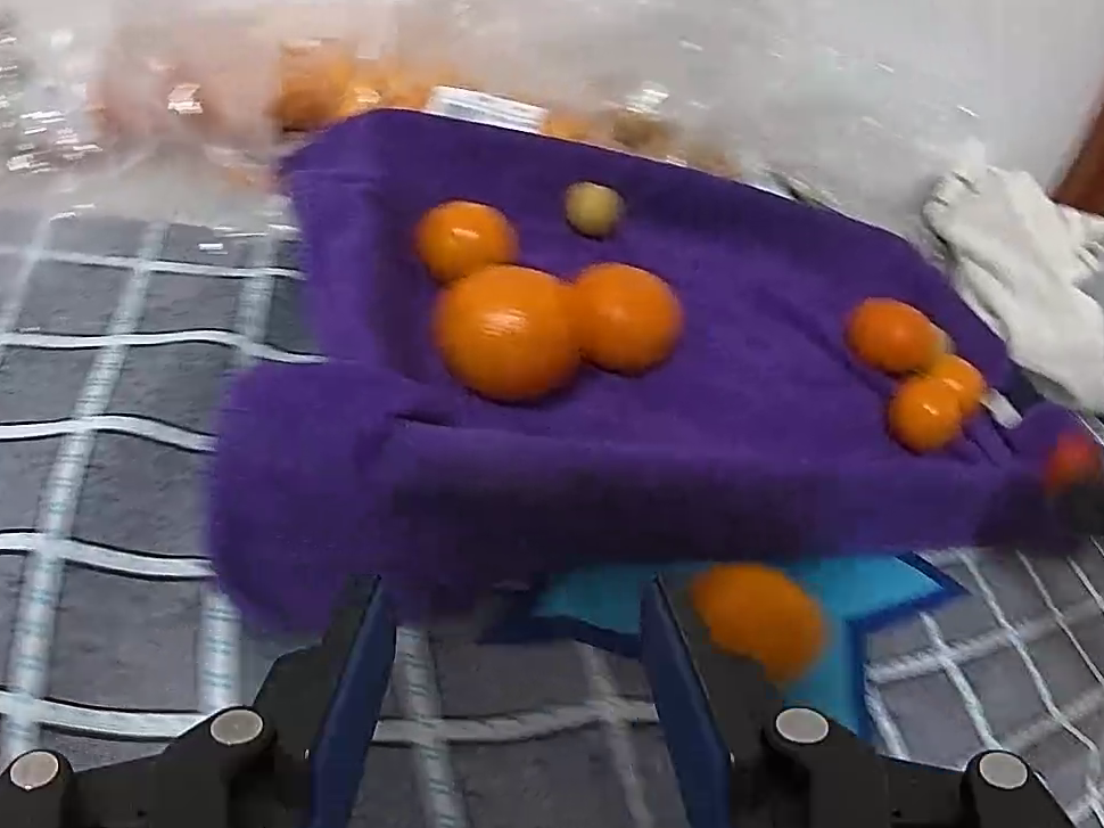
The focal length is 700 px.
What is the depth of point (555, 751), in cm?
13.9
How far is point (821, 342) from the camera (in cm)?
30.6
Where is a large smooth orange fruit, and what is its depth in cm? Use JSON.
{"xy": [507, 336], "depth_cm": 19.3}
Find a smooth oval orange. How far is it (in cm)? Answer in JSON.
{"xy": [627, 316], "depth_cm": 22.8}
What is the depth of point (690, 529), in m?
0.177
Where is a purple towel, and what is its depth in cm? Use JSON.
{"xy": [791, 412], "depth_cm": 25.6}
